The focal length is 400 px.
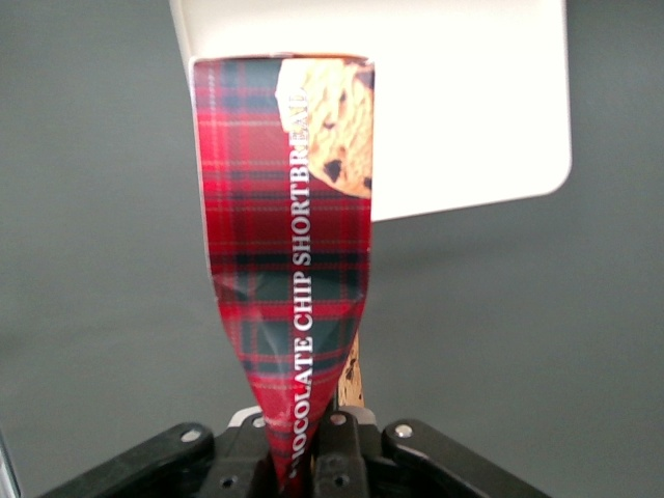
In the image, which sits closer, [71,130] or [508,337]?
[71,130]

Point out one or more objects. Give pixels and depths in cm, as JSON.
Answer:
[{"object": "red cookie box", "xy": [289, 240], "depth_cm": 9.0}, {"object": "cream-white tray", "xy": [467, 104], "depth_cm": 41.3}]

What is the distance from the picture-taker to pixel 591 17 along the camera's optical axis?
40.9 cm

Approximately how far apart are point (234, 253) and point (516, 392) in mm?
501

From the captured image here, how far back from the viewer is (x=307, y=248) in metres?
0.090

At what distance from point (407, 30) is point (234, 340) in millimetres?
400

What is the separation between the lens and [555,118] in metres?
0.423

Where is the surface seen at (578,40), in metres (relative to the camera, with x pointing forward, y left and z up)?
(0.412, -0.251, 0.220)

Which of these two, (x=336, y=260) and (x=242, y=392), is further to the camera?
(x=242, y=392)

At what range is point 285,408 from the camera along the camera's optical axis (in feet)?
0.315

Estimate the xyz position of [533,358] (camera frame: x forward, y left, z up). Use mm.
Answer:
(486, -242, -126)

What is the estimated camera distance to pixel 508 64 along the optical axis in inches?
16.07

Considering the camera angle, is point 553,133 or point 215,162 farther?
point 553,133

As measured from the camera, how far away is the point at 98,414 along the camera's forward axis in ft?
1.504

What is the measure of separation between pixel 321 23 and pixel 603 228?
0.381 metres

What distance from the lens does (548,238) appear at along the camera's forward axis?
455 millimetres

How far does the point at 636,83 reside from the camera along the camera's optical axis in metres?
0.424

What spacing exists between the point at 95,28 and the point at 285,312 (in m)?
0.435
